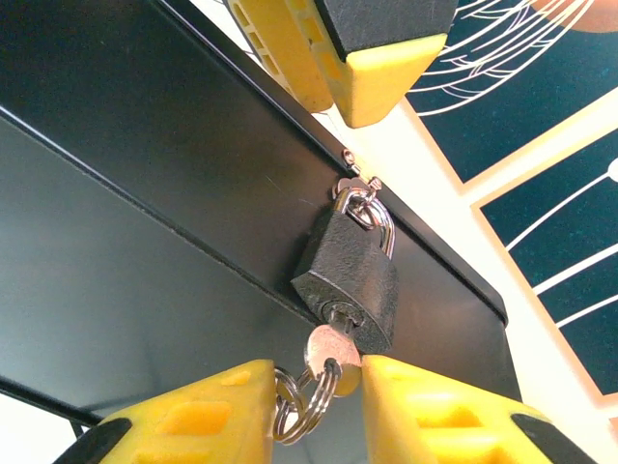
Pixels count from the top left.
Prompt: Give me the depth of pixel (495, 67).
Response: 53.7cm

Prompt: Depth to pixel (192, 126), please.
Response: 10.4cm

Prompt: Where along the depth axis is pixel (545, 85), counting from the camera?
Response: 51.0cm

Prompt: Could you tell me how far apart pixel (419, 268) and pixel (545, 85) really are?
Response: 49.7cm

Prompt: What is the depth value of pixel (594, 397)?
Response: 53.1cm

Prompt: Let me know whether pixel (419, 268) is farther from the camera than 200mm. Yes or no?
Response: no

